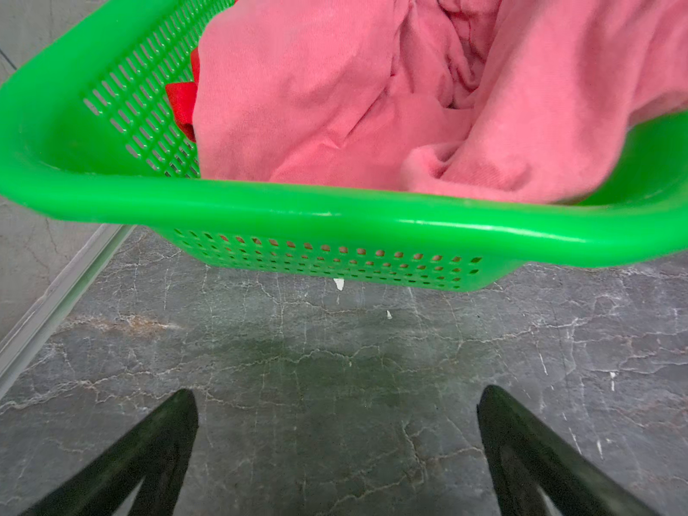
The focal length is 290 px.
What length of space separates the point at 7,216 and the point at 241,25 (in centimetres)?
20.2

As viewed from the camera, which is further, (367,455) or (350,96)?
(350,96)

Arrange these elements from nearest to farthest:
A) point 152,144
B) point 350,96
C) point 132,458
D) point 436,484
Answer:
point 132,458
point 436,484
point 152,144
point 350,96

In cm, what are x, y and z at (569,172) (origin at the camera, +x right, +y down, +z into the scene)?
(7.4, -2.6, 9.5)

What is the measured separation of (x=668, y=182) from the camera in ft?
0.27

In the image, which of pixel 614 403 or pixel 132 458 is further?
pixel 614 403

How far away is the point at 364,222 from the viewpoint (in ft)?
0.24

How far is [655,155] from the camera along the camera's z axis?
0.09 metres

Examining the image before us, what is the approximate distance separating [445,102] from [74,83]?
21.6 centimetres

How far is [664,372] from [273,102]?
23.9cm

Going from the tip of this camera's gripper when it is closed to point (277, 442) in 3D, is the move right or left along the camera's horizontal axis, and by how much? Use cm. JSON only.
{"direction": "left", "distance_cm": 2.8}

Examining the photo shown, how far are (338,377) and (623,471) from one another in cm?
12.4

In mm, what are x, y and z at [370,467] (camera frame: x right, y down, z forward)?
(11, 84, 128)

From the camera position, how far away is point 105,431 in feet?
0.45

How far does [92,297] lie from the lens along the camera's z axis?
175mm

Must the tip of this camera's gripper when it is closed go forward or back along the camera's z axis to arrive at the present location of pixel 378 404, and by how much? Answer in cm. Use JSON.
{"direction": "forward", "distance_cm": 4.5}

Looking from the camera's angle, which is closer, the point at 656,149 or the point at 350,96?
the point at 656,149

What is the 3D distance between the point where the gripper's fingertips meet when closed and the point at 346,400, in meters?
0.05

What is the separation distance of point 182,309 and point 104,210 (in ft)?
0.33

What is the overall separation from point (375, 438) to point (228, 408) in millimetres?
71

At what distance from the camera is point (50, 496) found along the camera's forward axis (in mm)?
58

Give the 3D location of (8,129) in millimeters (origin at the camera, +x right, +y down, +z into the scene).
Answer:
(-118, -42, 97)

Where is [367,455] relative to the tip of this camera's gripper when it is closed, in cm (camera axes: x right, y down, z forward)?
(1.3, 3.3, 3.4)

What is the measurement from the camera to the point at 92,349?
15.8 centimetres

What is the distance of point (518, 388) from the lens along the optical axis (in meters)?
0.14

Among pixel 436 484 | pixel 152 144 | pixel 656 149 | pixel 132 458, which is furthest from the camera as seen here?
pixel 152 144

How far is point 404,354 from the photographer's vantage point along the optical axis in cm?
15.2
